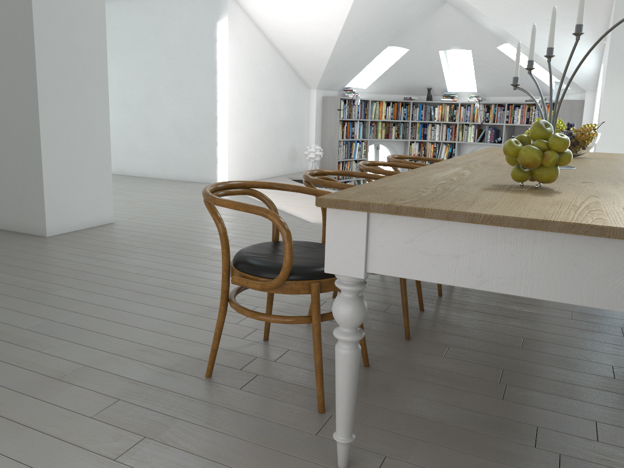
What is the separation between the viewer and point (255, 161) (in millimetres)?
8294

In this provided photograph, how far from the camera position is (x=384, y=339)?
2490 millimetres

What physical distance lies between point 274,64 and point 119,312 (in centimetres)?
646

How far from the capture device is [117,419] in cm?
178

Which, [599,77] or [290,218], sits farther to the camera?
[599,77]

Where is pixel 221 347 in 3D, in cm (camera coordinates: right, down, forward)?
(-40, 56, 236)

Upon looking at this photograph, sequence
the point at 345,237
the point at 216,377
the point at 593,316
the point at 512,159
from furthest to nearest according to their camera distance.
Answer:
the point at 593,316 > the point at 216,377 > the point at 512,159 > the point at 345,237

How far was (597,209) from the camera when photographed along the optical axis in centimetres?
134

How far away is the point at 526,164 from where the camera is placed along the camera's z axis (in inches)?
65.8

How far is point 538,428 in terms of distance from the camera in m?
1.80

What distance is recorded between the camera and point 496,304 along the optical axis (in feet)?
9.90

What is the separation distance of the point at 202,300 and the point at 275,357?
0.81m

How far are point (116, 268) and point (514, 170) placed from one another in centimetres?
263

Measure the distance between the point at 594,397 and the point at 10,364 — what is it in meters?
2.26

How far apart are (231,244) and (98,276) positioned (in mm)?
1141

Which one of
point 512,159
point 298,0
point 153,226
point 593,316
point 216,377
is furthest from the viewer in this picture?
point 298,0

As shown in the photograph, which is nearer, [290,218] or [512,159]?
[512,159]

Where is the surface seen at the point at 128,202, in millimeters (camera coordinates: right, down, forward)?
(-2031, -168, 5971)

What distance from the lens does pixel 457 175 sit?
2038 millimetres

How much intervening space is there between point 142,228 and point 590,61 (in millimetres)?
6080

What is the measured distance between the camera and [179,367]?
2164 millimetres

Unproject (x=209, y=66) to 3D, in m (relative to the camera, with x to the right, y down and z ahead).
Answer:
(-1.43, -2.10, 7.50)

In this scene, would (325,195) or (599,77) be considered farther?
(599,77)
